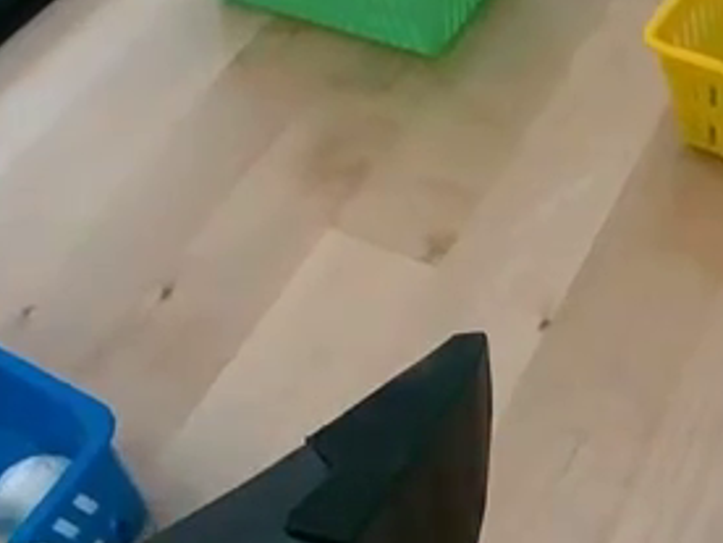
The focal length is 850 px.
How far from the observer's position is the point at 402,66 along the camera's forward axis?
0.36m

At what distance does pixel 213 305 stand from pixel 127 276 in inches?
1.50

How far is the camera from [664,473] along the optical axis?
0.24 meters

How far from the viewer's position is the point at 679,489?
23.8 cm

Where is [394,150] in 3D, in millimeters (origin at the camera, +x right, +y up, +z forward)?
(14, 48, 340)

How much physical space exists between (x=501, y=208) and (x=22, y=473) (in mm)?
170

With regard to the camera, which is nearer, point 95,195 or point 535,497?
point 535,497

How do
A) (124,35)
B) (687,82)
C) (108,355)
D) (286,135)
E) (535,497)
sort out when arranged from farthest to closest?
1. (124,35)
2. (286,135)
3. (108,355)
4. (687,82)
5. (535,497)

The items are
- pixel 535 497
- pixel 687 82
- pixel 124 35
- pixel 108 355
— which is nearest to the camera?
pixel 535 497

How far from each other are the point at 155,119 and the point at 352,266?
0.12 m

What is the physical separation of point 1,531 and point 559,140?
21.8cm

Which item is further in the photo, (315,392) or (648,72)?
(648,72)

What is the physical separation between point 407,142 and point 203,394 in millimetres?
121

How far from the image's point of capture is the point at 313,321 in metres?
0.30

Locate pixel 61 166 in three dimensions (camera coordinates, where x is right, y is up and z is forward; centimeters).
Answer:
(-11.8, 4.3, 37.8)

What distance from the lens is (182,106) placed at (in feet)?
1.26

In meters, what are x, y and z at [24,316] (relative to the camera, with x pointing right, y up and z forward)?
(-0.116, -0.015, 0.337)

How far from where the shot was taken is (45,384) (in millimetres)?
243

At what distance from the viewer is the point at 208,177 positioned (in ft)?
1.16

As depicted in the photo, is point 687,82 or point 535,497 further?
point 687,82

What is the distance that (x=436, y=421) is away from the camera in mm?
82

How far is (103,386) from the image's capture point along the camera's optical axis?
12.24 inches

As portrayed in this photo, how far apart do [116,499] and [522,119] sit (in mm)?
194
